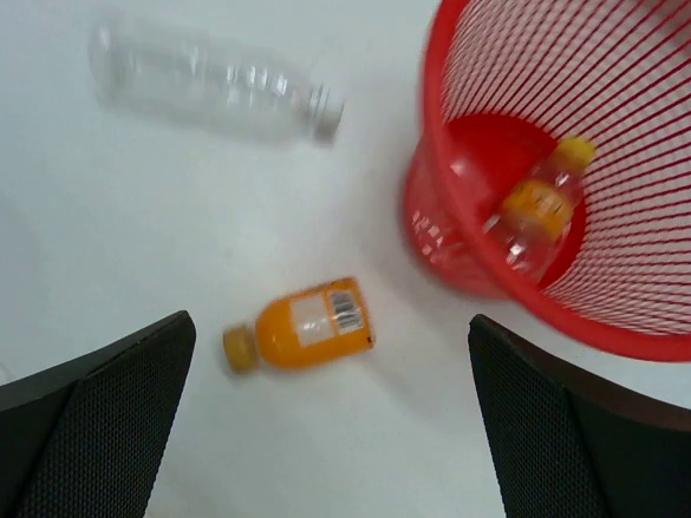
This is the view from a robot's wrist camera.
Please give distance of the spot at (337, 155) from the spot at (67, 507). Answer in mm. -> Roughly 369 millimeters
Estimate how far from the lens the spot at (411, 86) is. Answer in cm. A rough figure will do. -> Roughly 43 centimeters
